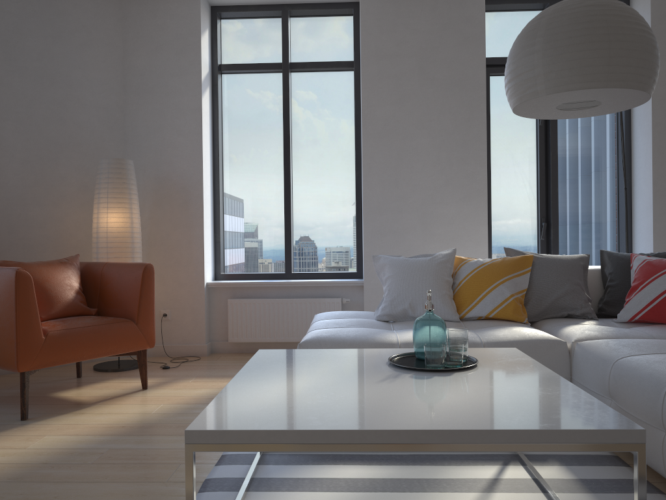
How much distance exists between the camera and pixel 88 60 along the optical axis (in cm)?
454

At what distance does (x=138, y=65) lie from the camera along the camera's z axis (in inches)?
186

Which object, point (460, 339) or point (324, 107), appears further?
point (324, 107)

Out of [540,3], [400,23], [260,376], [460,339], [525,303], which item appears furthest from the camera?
[540,3]

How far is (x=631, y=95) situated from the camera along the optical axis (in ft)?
7.47

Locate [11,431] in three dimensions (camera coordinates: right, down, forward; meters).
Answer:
(-1.57, 0.89, 2.81)

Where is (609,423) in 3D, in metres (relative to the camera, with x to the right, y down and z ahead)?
(0.67, 0.42, 1.40)

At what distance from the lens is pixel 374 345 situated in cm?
285

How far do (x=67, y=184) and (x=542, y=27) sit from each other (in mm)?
3608

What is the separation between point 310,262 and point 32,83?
2582mm

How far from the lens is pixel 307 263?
16.9ft

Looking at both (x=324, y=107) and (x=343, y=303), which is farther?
(x=324, y=107)

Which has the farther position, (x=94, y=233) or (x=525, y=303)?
(x=94, y=233)

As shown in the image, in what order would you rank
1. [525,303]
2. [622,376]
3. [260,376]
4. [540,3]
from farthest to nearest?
[540,3]
[525,303]
[622,376]
[260,376]

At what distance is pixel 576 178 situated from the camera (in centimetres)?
506

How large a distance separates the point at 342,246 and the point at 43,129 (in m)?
2.55

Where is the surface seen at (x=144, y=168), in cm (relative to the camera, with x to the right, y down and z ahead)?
(-155, -66, 473)

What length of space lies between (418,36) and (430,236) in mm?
1609

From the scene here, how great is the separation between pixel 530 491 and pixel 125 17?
4538 millimetres

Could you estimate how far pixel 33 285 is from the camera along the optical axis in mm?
3013

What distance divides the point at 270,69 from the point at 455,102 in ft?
5.43

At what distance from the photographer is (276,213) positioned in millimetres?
5160

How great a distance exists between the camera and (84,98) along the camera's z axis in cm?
452
